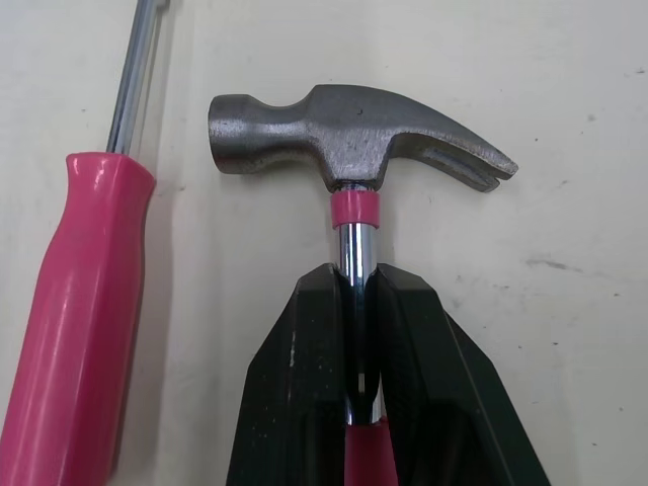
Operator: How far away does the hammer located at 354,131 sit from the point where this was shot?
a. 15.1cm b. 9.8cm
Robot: b
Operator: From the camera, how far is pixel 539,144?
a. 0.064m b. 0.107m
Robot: b
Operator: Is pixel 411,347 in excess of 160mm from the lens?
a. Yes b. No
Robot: b
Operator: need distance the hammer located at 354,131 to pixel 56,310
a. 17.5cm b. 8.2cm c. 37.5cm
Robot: b
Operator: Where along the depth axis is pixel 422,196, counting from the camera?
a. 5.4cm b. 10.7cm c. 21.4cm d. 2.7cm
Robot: b
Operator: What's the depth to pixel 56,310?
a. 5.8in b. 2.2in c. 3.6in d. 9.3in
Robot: c
